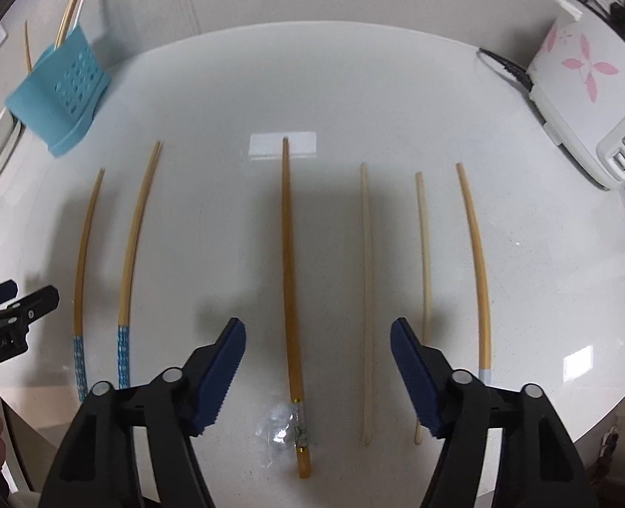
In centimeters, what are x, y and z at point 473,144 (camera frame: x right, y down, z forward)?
(14.5, -10.0, 19.5)

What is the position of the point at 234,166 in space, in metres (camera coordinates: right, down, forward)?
(-0.059, -0.066, 0.187)

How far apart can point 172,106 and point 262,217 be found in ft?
0.569

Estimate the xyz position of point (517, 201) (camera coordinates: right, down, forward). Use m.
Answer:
(0.177, -0.046, 0.178)

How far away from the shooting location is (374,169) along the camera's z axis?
0.605ft

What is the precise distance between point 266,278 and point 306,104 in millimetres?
154

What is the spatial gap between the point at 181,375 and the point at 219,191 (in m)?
0.141

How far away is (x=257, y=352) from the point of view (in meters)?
0.148

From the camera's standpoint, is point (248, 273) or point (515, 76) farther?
point (515, 76)

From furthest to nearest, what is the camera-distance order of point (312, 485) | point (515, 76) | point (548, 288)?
point (515, 76) > point (548, 288) > point (312, 485)

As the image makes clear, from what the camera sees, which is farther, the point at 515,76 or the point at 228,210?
the point at 515,76

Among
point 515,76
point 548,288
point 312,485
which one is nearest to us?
point 312,485

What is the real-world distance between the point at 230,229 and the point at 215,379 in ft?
0.370

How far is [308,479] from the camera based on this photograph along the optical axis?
0.122 meters

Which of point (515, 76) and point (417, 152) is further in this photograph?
point (515, 76)

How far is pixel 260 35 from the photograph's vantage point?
25.5 cm

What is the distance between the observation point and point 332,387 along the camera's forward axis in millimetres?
141

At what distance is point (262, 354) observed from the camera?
0.147m

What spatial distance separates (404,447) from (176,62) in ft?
1.484

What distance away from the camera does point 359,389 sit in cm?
14.0

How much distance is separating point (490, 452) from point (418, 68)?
14.68 inches

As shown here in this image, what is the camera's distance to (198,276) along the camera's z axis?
0.162m

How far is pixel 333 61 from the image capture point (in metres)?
0.230
